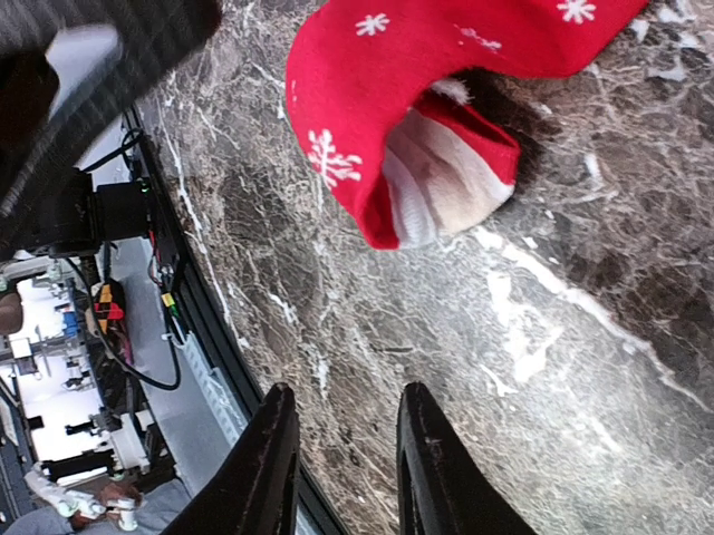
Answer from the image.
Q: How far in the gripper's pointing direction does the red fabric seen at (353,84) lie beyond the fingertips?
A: 5.7 cm
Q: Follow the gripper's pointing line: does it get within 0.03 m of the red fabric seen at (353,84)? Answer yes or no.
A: no
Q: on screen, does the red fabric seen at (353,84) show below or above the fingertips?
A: above
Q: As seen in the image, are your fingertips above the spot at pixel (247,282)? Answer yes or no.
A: no
